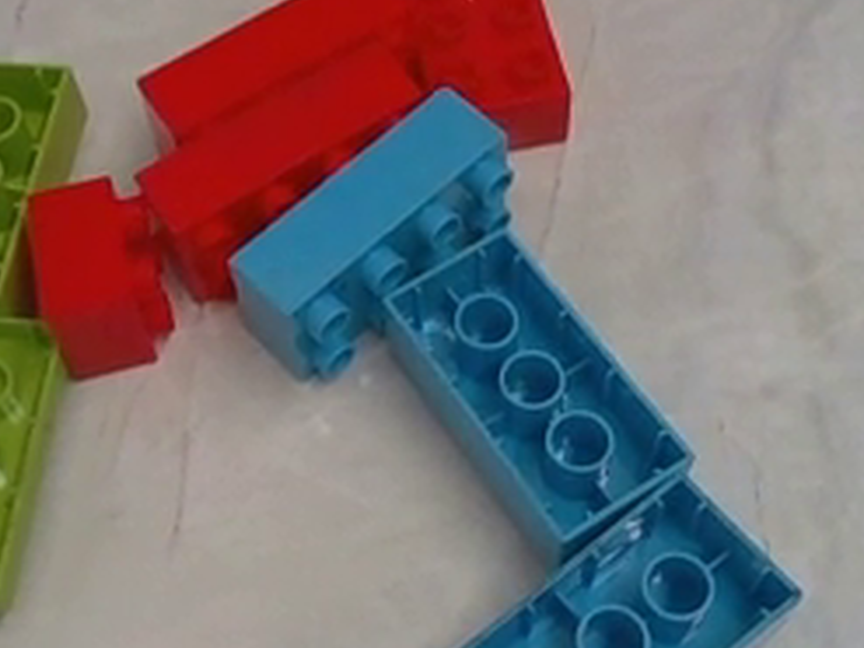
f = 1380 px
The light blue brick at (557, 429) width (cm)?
Maybe 3.4 centimeters.
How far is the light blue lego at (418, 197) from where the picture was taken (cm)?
Estimated at 28.8 centimeters.
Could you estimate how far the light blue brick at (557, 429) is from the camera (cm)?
The depth is 27.1 centimeters.
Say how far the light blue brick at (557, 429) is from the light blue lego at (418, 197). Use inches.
Roughly 2.2 inches in a straight line.
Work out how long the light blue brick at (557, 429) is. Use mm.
I'd put the light blue brick at (557, 429) at 63 millimeters.
